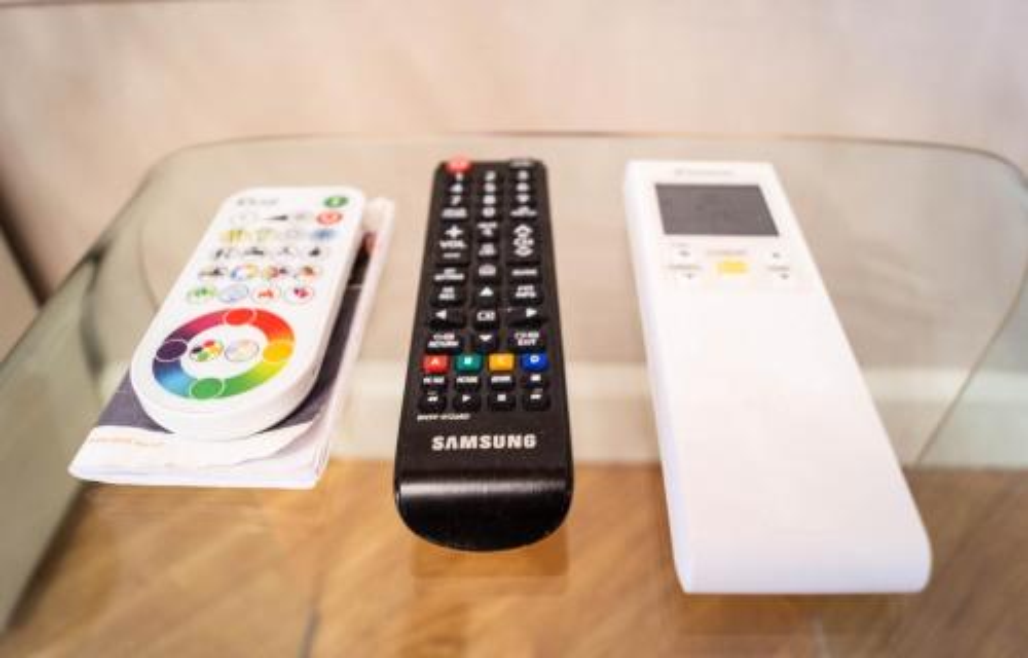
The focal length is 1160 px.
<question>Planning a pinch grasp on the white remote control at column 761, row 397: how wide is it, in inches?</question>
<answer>2.5 inches</answer>
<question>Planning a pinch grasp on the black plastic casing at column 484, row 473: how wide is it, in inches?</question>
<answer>1.9 inches</answer>
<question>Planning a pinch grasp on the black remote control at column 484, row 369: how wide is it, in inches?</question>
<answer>1.8 inches</answer>
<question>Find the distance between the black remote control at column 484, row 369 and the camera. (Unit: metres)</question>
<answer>0.357 metres</answer>
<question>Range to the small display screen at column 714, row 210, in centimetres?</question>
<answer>41.3 centimetres</answer>
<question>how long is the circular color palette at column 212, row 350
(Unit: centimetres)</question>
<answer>4.4 centimetres</answer>
